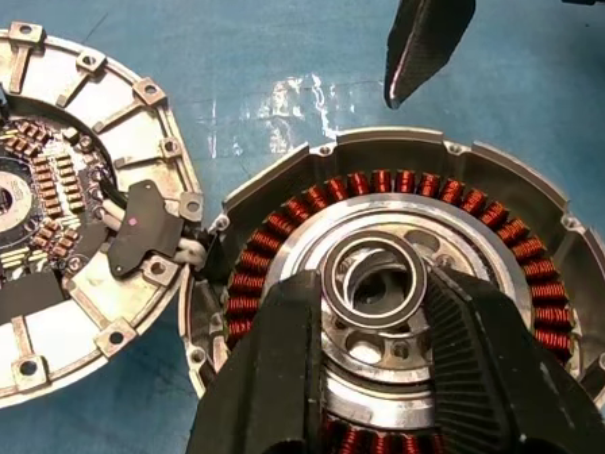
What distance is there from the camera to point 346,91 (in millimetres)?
206

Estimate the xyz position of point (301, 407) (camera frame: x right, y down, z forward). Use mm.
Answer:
(0, 22, 63)

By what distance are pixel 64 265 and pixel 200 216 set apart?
0.110 ft

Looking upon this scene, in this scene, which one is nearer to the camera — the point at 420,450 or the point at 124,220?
the point at 420,450

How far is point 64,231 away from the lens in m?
0.13

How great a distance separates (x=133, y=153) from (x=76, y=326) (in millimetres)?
46

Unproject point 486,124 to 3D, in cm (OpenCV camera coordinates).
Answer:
(6.6, -3.7, 18.9)

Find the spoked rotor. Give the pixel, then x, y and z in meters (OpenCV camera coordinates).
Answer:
[376, 247], at (0.018, 0.005, 0.127)

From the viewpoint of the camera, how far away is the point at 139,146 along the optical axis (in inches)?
5.43

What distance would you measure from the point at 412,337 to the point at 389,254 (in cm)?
2.3

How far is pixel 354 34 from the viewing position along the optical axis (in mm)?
226

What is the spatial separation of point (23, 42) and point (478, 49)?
0.16 m

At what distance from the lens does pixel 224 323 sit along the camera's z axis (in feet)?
0.41

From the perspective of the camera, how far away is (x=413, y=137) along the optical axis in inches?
5.60

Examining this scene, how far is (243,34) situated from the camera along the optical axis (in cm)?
23.0

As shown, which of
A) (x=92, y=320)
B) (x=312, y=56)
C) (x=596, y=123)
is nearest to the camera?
(x=92, y=320)

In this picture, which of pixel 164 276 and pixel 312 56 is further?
pixel 312 56

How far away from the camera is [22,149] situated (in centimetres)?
13.5
